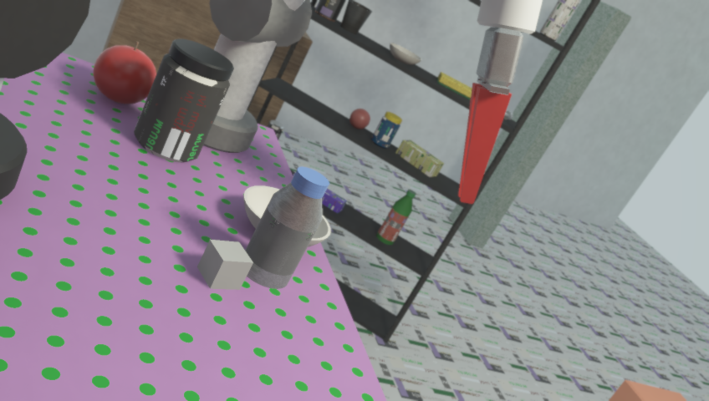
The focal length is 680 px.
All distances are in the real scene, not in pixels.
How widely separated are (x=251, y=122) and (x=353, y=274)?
1742mm

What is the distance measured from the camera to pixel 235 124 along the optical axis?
31.77 inches

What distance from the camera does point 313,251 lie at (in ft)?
2.279

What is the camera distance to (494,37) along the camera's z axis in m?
0.638

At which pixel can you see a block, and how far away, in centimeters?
(224, 265), 54.4 centimeters

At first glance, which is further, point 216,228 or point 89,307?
point 216,228

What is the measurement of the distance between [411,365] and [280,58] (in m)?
1.209

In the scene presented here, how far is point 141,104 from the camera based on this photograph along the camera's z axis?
0.819 meters

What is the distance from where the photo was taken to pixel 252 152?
0.854 m

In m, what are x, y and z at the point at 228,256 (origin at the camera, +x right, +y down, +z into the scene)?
(-0.102, 0.045, 0.550)

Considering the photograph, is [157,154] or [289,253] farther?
[157,154]

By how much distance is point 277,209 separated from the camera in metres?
0.571

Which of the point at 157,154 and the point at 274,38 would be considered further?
the point at 274,38

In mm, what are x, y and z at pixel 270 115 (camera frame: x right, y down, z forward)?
(-326, -329, 2636)

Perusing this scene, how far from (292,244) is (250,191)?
0.423 ft

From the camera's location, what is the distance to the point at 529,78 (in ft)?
13.510

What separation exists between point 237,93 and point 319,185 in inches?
10.94

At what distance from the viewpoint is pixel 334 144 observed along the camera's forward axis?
148.81 inches
